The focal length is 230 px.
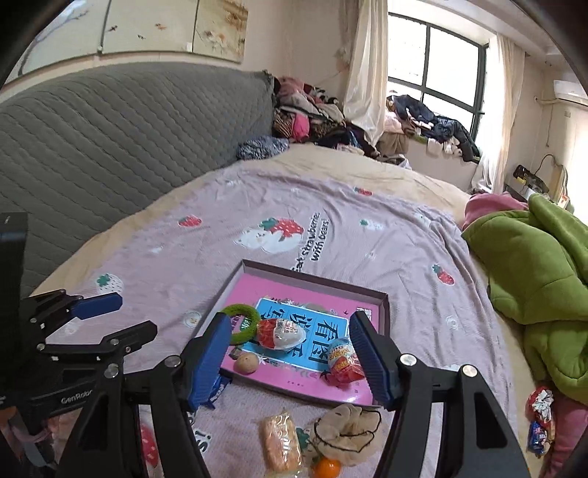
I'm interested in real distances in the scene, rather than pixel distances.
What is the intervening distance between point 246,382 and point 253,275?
8.84 inches

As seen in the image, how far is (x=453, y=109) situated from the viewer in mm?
2020

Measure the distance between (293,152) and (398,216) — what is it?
0.881 m

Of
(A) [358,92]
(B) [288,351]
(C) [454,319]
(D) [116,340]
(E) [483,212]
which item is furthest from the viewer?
(A) [358,92]

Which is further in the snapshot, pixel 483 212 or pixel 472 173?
pixel 472 173

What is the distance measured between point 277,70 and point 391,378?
2.518 meters

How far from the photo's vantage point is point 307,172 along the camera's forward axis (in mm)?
1002

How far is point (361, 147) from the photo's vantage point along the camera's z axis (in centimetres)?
186.8

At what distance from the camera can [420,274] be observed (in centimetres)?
48.7

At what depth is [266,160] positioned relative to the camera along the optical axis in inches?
44.93

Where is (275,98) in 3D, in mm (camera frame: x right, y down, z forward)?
(-130, -1282, 1492)

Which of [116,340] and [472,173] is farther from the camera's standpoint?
[472,173]

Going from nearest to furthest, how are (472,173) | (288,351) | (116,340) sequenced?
(116,340) → (288,351) → (472,173)

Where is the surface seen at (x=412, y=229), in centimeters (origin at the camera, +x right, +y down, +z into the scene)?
(38.3, -8.8, 64.0)

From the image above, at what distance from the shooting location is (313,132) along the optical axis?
1.610 metres

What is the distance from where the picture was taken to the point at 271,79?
1.358 meters

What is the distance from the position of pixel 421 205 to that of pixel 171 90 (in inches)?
45.63

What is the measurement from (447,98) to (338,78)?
1.671m

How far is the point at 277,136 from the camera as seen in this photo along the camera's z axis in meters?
1.542

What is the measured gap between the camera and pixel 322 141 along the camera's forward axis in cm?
162.7

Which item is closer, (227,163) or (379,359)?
(379,359)

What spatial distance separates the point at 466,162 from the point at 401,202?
219.1 cm

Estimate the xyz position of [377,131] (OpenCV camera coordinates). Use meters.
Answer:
(0.880, -1.297, 1.939)
